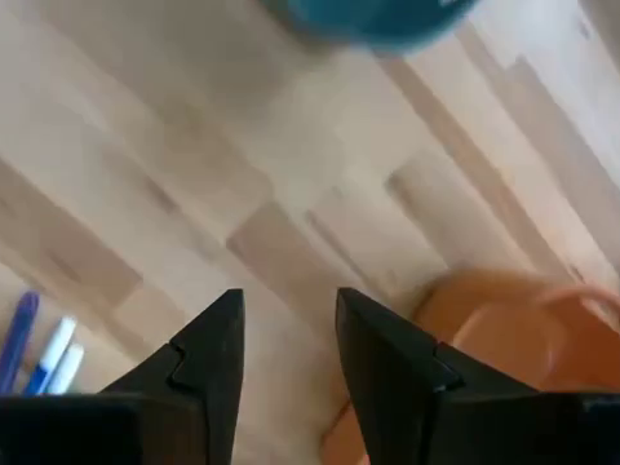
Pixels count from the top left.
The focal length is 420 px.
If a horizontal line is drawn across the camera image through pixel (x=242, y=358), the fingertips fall above it.
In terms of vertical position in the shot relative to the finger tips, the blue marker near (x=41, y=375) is further down.
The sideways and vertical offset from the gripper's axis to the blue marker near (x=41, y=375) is 13 cm left and 10 cm down.
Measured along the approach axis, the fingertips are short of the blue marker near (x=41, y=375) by 10 cm.
